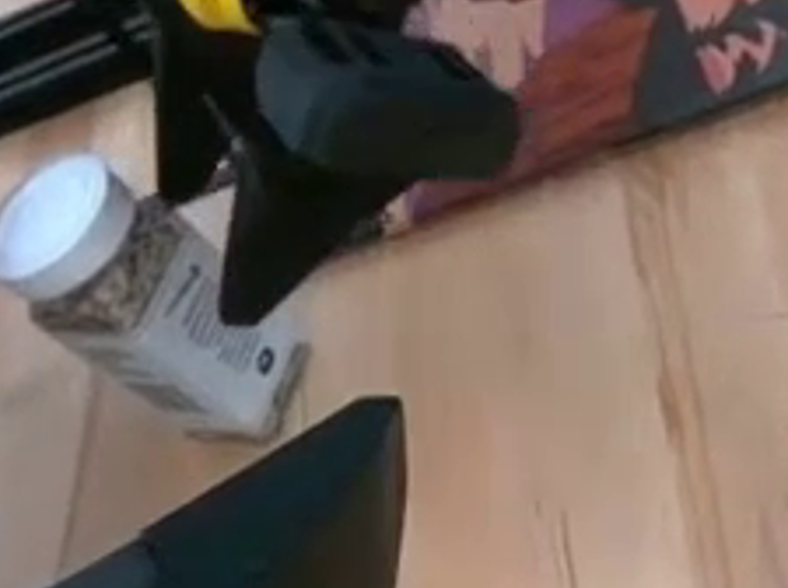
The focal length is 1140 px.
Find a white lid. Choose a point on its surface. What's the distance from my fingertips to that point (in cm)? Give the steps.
Where the fingertips would meet: at (668, 444), depth ≈ 11.0 cm
White lid: at (57, 229), depth ≈ 31.7 cm
Forward = object depth - fingertip depth = 31.7 - 11.0 = 20.7 cm
Right of the fingertips ≈ -15.2 cm
Down from the fingertips ≈ -2.4 cm
Straight-line distance = sqrt(forward^2 + right^2 + down^2) = sqrt(20.7^2 + (-15.2)^2 + (-2.4)^2) = 25.8 cm
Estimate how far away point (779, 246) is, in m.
0.355
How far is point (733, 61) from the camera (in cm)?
39.7
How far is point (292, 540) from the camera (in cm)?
7.3
